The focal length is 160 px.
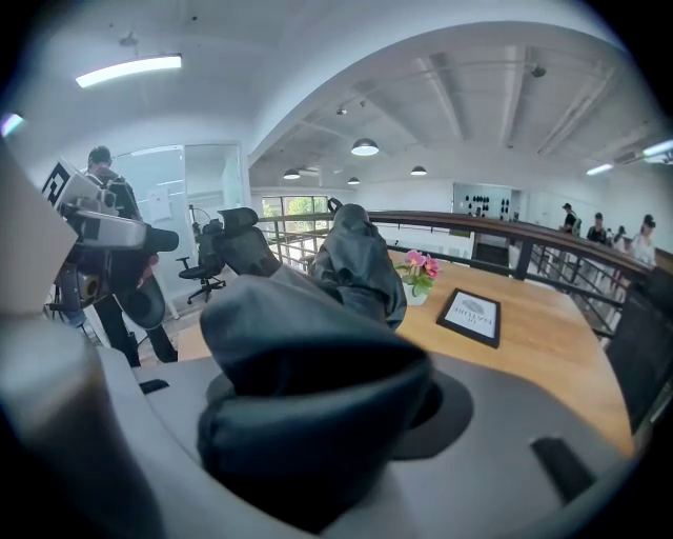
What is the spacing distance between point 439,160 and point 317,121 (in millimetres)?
3922

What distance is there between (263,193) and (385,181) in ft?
14.540

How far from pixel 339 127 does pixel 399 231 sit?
401.2 cm

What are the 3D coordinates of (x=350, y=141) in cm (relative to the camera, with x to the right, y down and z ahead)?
(37.3, -397.1, 432.1)

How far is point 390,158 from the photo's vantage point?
5.075m

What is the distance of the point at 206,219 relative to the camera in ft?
7.671

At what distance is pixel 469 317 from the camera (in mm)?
319

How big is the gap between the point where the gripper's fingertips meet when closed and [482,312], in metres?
0.448

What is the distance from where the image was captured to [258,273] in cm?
103.2

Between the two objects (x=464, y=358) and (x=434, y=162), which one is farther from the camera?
(x=434, y=162)

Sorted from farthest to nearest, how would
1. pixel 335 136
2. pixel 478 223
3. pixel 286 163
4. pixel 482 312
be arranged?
pixel 286 163 > pixel 335 136 > pixel 478 223 > pixel 482 312

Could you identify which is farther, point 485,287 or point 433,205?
point 433,205

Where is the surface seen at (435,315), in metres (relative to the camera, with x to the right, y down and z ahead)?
(0.248, 0.126, 0.361)

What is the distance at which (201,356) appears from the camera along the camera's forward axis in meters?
0.248

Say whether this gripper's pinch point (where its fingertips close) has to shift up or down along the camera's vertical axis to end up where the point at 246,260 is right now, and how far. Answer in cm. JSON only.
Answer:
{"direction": "up", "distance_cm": 9.0}

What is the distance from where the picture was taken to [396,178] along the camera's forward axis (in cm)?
525.3

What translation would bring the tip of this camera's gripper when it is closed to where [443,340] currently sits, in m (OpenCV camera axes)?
(0.227, 0.104, 0.176)

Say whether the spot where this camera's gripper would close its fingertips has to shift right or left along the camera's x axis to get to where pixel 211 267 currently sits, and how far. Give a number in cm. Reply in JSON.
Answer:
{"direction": "left", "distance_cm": 175.2}

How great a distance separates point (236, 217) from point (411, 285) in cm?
114.7

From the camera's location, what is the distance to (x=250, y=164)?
2.612m

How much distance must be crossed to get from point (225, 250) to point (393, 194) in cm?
610.6

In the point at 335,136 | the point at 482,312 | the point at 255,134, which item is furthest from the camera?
the point at 335,136

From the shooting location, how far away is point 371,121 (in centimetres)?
327.8

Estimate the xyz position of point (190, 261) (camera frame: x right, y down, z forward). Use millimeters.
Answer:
(-2258, -67, 1911)

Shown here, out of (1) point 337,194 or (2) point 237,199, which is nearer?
(2) point 237,199

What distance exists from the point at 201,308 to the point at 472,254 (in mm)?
5291

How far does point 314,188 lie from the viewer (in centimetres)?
552.4
